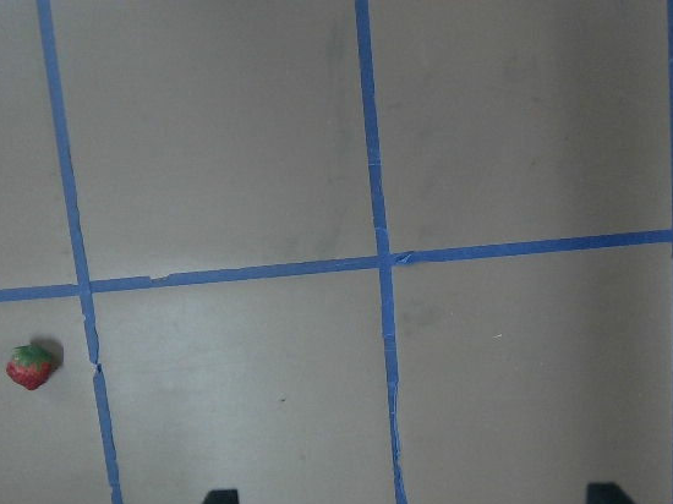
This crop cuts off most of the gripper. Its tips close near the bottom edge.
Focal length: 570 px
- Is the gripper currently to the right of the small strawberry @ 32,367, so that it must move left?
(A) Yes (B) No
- (A)
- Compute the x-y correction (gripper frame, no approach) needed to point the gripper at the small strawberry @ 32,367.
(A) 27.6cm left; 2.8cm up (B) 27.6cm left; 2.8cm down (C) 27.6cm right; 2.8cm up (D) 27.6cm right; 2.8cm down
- (B)
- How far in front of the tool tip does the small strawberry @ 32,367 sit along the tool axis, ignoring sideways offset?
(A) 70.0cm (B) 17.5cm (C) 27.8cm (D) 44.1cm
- (C)
